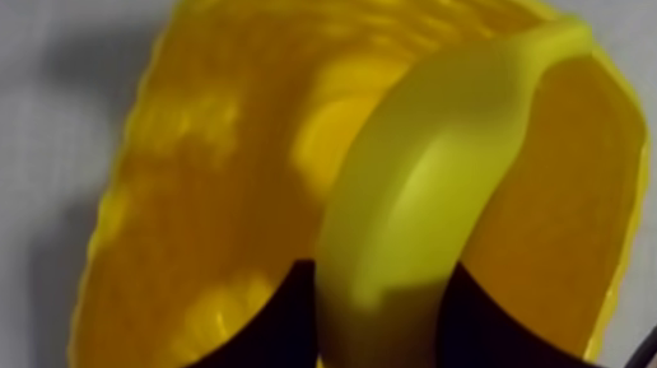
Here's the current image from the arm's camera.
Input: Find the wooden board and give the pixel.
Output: No wooden board in this image
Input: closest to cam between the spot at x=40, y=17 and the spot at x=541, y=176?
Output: The spot at x=541, y=176
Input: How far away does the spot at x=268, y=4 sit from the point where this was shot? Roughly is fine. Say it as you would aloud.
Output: Eight inches
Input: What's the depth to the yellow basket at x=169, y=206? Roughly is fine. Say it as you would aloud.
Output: Eight inches
